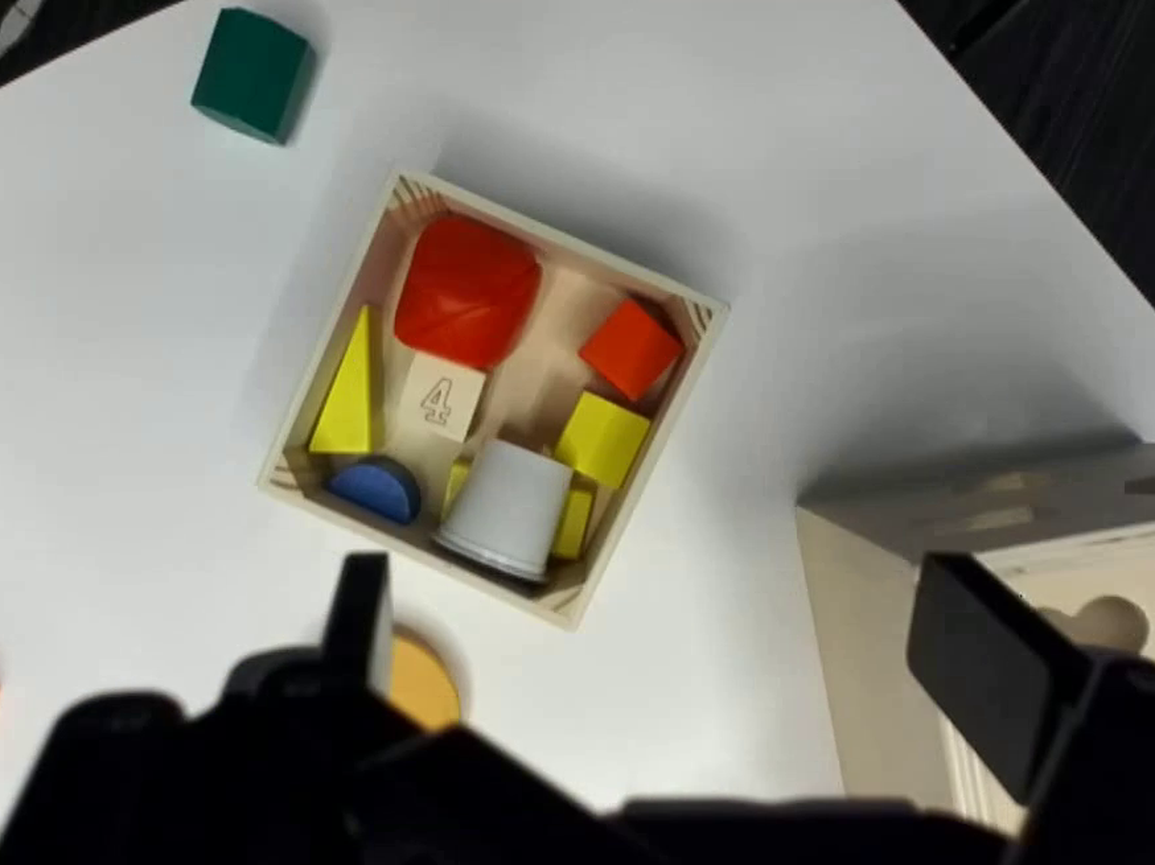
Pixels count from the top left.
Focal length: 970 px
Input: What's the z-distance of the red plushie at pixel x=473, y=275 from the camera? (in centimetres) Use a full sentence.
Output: The camera sees the red plushie at pixel x=473, y=275 at a depth of 36.6 centimetres.
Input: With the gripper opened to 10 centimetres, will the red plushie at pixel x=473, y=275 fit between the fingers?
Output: yes
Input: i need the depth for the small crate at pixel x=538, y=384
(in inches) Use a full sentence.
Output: Relative to the camera, the small crate at pixel x=538, y=384 sits at a depth of 16.1 inches.
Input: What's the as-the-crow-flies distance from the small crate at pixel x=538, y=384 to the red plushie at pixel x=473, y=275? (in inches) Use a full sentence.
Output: A string stretched from the small crate at pixel x=538, y=384 to the red plushie at pixel x=473, y=275 would measure 2.5 inches.
